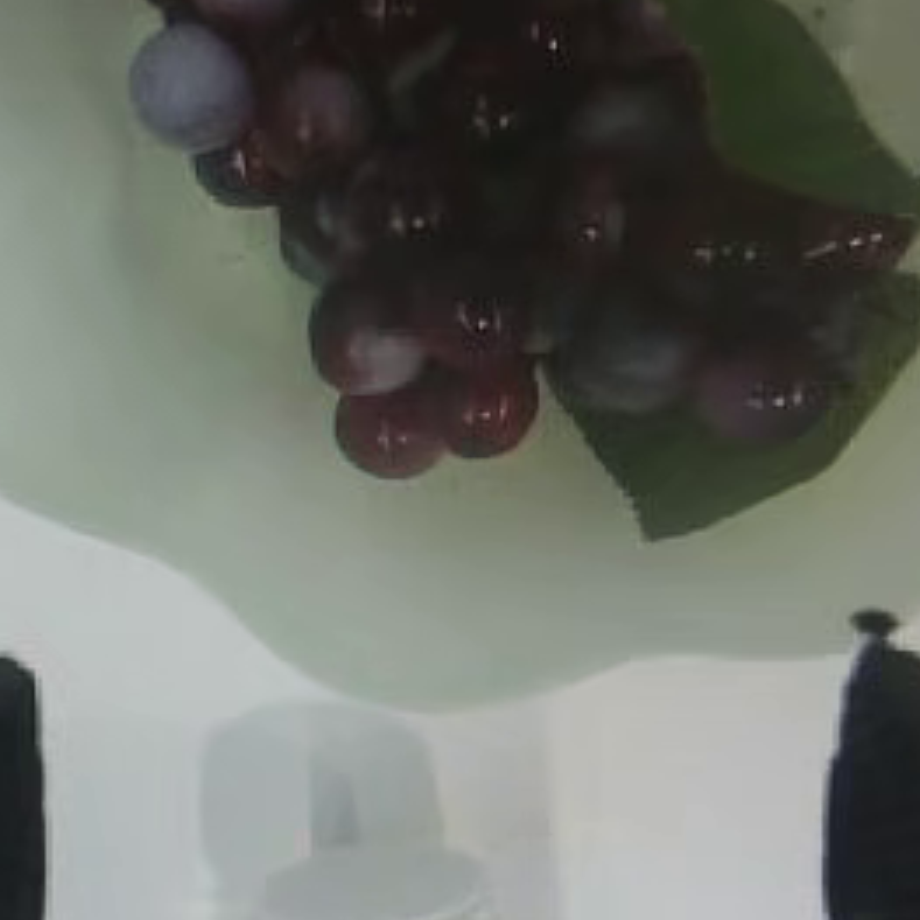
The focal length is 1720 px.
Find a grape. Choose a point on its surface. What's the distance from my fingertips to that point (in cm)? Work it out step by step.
Where the fingertips would meet: at (437, 778), depth ≈ 12.0 cm
Grape: at (190, 82), depth ≈ 24.1 cm
Forward = object depth - fingertip depth = 24.1 - 12.0 = 12.1 cm
Right of the fingertips ≈ -3.2 cm
Down from the fingertips ≈ -6.6 cm
Distance = √(forward² + right² + down²) = √(12.1² + (-3.2)² + (-6.6)²) = 14.1 cm
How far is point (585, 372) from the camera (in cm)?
24.7
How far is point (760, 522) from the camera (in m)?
0.27
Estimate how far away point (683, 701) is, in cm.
31.0
